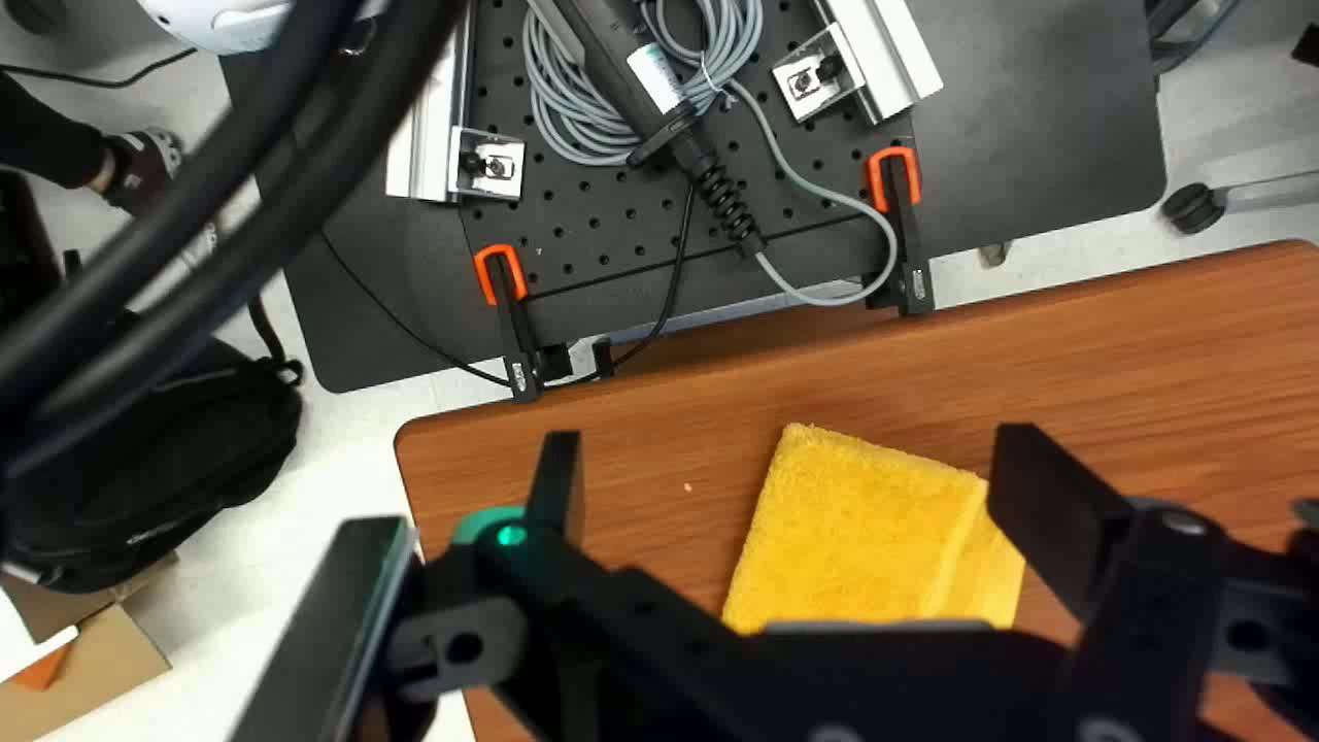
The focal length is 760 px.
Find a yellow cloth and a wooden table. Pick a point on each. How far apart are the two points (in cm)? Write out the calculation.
Yellow cloth: at (866, 536), depth ≈ 49.3 cm
Wooden table: at (1186, 381), depth ≈ 48.7 cm
Offset in the image plane ≈ 22.8 cm
Depth offset = 49.3 - 48.7 = 0.6 cm
Total distance = sqrt(offset in the image plane^2 + depth offset^2) = sqrt(22.8^2 + 0.6^2) = 22.8 cm
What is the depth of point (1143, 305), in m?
0.479
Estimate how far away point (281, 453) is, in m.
1.340
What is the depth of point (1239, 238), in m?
1.217
